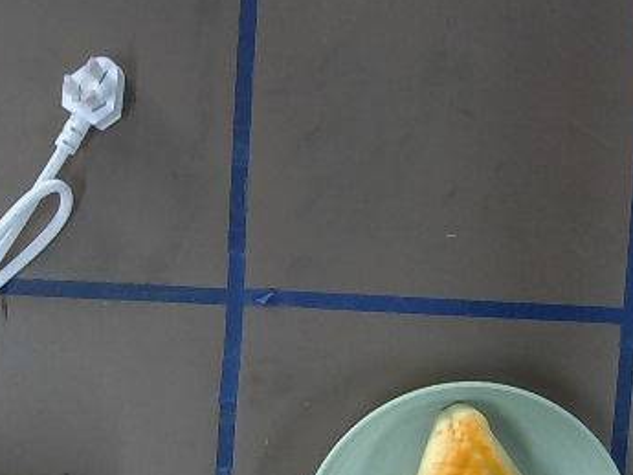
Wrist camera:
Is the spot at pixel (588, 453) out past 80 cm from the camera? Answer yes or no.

No

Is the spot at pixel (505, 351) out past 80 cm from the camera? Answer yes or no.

No

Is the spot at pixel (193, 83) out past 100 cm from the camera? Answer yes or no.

No

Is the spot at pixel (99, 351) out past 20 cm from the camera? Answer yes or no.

Yes

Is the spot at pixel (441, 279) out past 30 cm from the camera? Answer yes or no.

Yes

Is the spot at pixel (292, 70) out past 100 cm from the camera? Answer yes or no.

No

